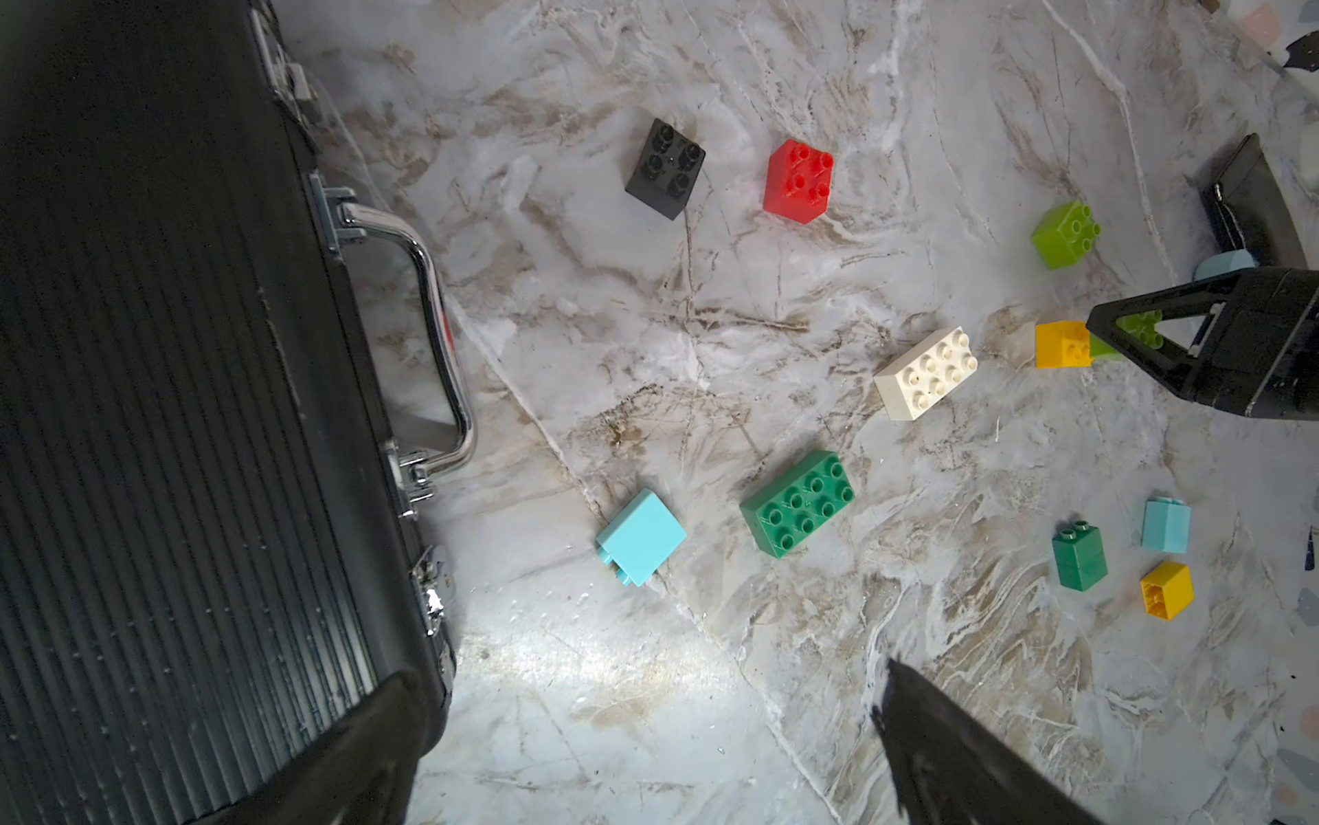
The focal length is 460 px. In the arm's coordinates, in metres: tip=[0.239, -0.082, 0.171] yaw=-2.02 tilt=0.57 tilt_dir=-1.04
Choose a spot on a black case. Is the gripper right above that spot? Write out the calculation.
Black case: pixel (208, 548)
Spot straight below the gripper: (550, 529)
Error right in the image ~ -0.118 m
Error up in the image ~ 0.014 m (as if seen from straight overhead; perspective puts the point's pixel below the landing spot)
Image right, in the arm's axes = (cos(yaw), sin(yaw)) = (cos(-2.02), sin(-2.02)) = (-0.434, -0.901)
Image up, in the arm's axes = (-sin(yaw), cos(yaw)) = (0.901, -0.434)
Move = error right * image right + error up * image up = -0.118 * (-0.434, -0.901) + 0.014 * (0.901, -0.434) = (0.064, 0.100) m
New position = tip + move = (0.239, -0.082) + (0.064, 0.100) = (0.303, 0.018) m
Distance to move = sqrt(0.064**2 + 0.100**2) = 0.119 m
Lined up (within 0.02 m)? 0.119 >= 0.02, so no
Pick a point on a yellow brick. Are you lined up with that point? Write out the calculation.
Yellow brick: pixel (1060, 339)
Spot straight below the gripper: (550, 529)
Error right in the image ~ 0.368 m
Error up in the image ~ 0.111 m
Image right, in the arm's axes = (cos(yaw), sin(yaw)) = (cos(-2.02), sin(-2.02)) = (-0.434, -0.901)
Image up, in the arm's axes = (-sin(yaw), cos(yaw)) = (0.901, -0.434)
Move = error right * image right + error up * image up = 0.368 * (-0.434, -0.901) + 0.111 * (0.901, -0.434) = (-0.060, -0.380) m
New position = tip + move = (0.239, -0.082) + (-0.060, -0.380) = (0.179, -0.462) m
Distance to move = sqrt((-0.060)**2 + (-0.380)**2) = 0.385 m
Lined up (within 0.02 m)? 0.385 >= 0.02, so no
